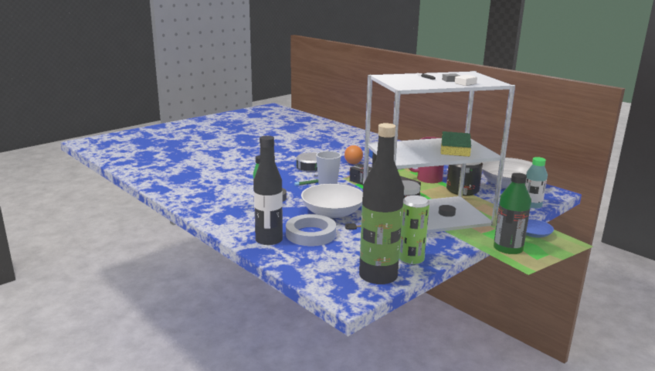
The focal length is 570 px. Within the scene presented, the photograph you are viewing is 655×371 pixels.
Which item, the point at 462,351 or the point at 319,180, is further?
the point at 462,351

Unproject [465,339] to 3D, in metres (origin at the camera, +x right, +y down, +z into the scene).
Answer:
(0.463, 0.517, 1.925)

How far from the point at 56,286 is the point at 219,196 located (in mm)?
1096

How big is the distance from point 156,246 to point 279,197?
146.8cm

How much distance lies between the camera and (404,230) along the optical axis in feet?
3.744

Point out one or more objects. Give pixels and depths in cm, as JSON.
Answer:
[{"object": "bottle", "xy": [268, 196], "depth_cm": 118.9}, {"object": "bowl", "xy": [332, 199], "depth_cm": 144.0}]

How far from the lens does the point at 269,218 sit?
120.7 cm

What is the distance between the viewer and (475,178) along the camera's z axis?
148.9 centimetres

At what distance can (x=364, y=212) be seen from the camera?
1.056 m

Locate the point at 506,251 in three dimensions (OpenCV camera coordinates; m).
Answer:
(0.378, 0.140, 1.212)

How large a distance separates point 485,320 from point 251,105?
4.905ft

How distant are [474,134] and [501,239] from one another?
0.716 m

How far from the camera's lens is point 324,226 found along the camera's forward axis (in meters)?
1.300

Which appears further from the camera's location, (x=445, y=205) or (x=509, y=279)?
(x=509, y=279)

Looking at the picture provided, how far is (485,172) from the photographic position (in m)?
1.554

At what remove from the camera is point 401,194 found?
1.039 metres

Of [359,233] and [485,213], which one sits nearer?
[359,233]

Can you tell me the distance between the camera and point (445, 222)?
52.62 inches
